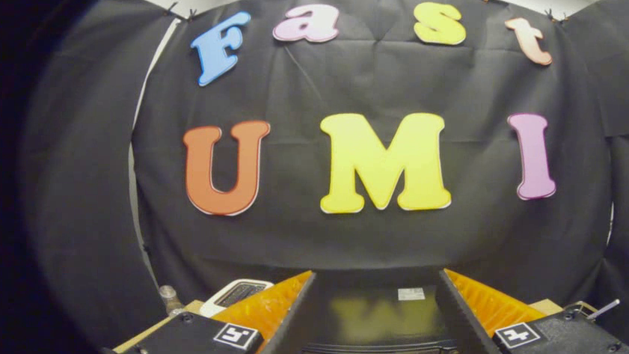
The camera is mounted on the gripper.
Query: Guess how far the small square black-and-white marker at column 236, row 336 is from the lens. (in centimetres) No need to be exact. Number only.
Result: 7
